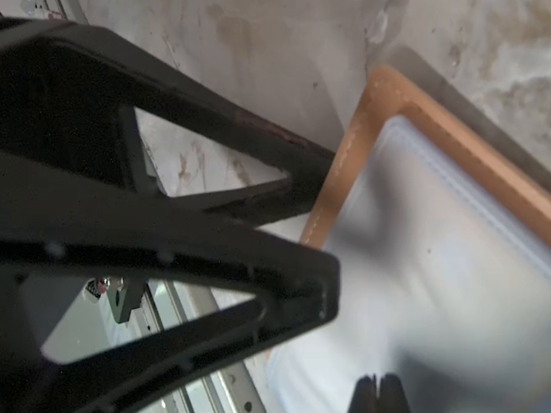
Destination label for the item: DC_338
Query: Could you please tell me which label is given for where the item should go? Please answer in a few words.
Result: DC_338
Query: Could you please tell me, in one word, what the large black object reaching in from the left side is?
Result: Gripper
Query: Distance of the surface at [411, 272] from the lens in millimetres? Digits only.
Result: 95
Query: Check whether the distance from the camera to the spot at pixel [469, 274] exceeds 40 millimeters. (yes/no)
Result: yes
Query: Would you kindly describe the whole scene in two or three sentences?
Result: Black gripper fingers extend from the left toward a flat item with a clear, shiny face and a stitched tan border. The item rests on a pale, stained surface. Some metal rails are visible at the lower left, behind the fingers.
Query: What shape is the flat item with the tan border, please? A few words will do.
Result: Rectangular with rounded corners
